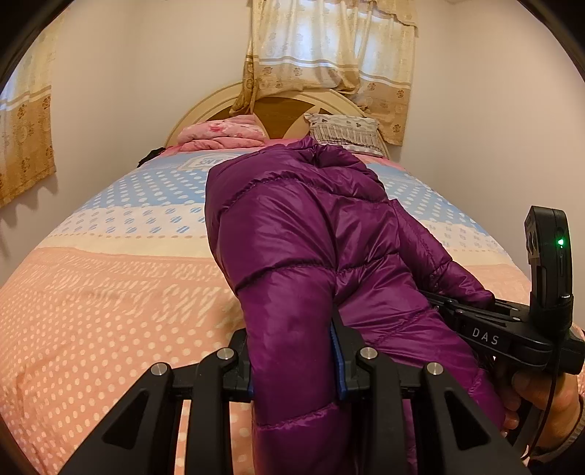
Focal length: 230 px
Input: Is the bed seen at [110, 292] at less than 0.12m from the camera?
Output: nope
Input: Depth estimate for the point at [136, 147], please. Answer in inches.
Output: about 62.7in
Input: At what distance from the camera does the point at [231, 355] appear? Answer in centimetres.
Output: about 7.5cm
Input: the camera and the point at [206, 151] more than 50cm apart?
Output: yep
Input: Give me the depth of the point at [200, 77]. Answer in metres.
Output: about 1.322m
